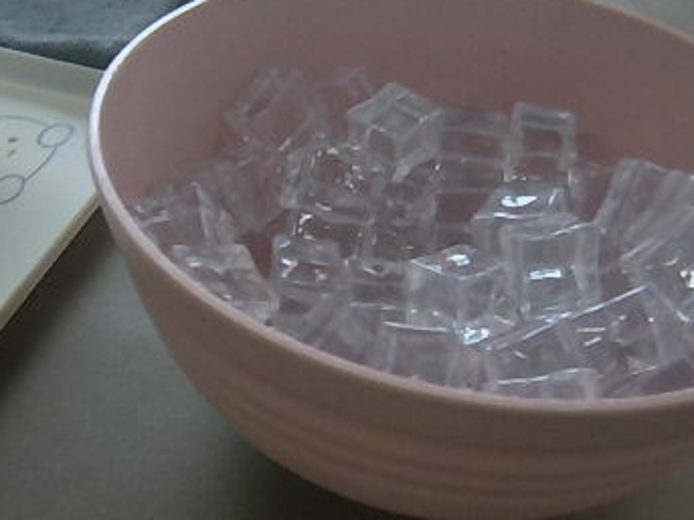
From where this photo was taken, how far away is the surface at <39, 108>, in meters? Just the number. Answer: 0.437
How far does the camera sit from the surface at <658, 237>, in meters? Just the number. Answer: 0.265
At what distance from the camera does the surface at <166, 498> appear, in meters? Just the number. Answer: 0.265
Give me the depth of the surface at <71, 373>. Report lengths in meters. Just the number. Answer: 0.304
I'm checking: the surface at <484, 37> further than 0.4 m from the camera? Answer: No.
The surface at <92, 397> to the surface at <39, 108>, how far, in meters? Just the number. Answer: 0.190
